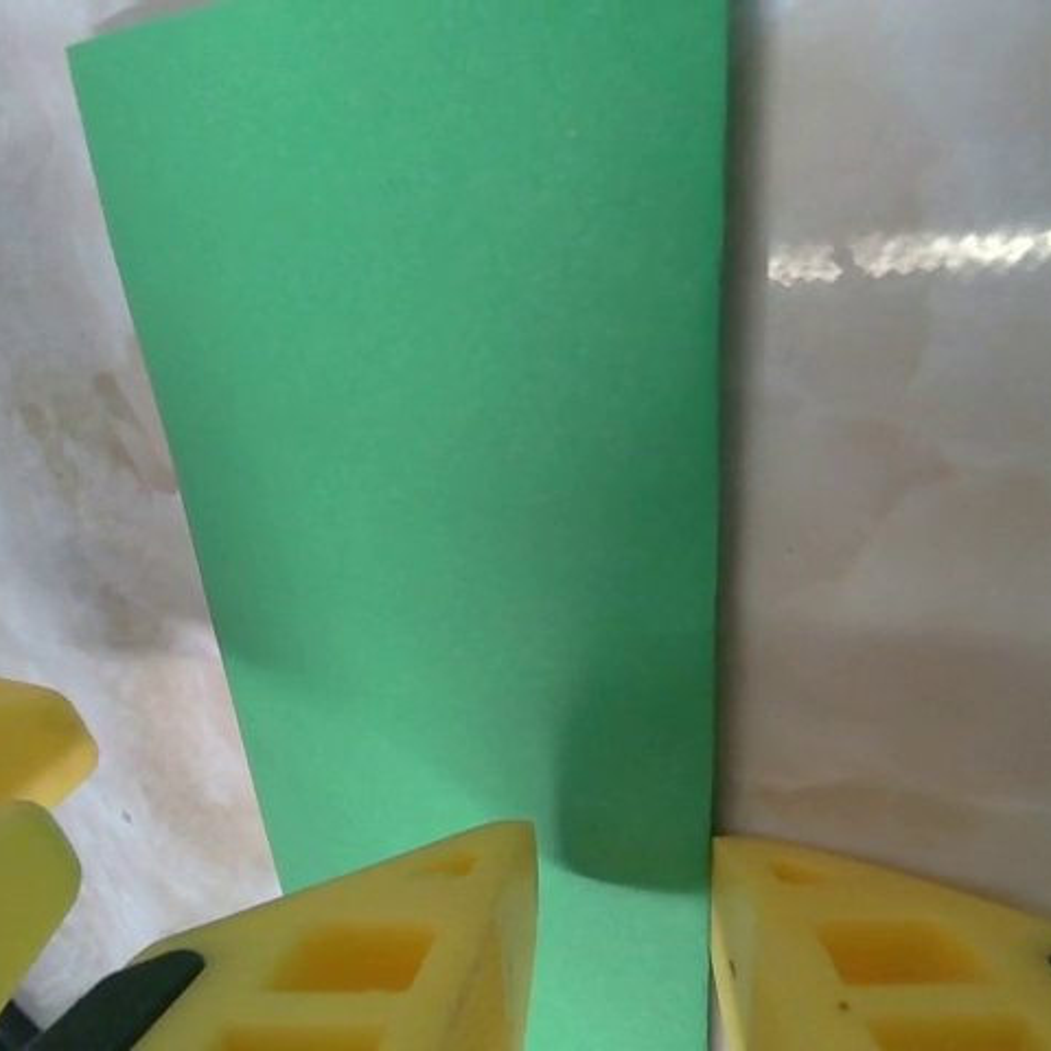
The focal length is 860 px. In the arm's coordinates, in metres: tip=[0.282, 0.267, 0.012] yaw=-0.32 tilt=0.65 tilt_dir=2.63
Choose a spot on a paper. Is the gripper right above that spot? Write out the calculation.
Paper: pixel (452, 439)
Where the gripper would land: (641, 850)
Offset right in the picture ≈ -0.022 m
Offset up in the picture ≈ 0.044 m
Picture right, in the arm's axes = (cos(yaw), sin(yaw)) = (cos(-0.32), sin(-0.32)) = (0.949, -0.315)
Picture up, in the arm's axes = (-sin(yaw), cos(yaw)) = (0.315, 0.949)
Move = offset right × picture right + offset up × picture up = -0.022 × (0.949, -0.315) + 0.044 × (0.315, 0.949) = (-0.007, 0.049) m
Goal = tip + move = (0.282, 0.267) + (-0.007, 0.049) = (0.275, 0.316) m
Distance to move = √((-0.007)² + 0.049²) = 0.049 m
Lined up (within 0.02 m)? 0.049 ≥ 0.02, so no
